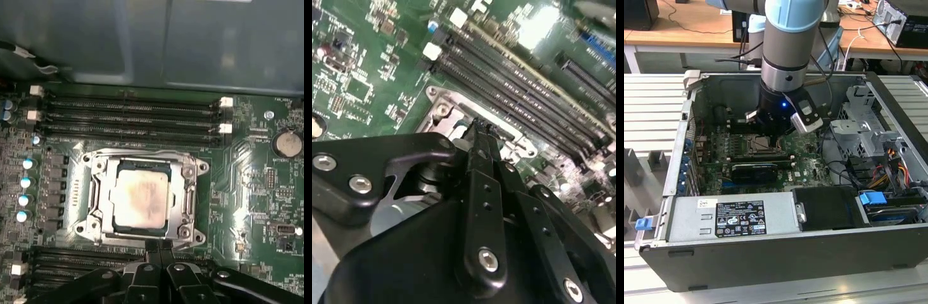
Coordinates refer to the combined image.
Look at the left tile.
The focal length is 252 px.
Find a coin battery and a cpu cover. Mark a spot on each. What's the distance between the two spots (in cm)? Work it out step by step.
Coin battery: at (288, 143), depth: about 19.6 cm
Cpu cover: at (187, 202), depth: about 19.3 cm
Offset in the image plane: about 9.1 cm
Depth offset = 19.6 - 19.3 = 0.3 cm
Distance = sqrt(offset in the image plane^2 + depth offset^2) = sqrt(9.1^2 + 0.3^2) = 9.1 cm
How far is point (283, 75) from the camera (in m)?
0.173
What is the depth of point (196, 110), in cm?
20.3
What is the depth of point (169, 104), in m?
0.205
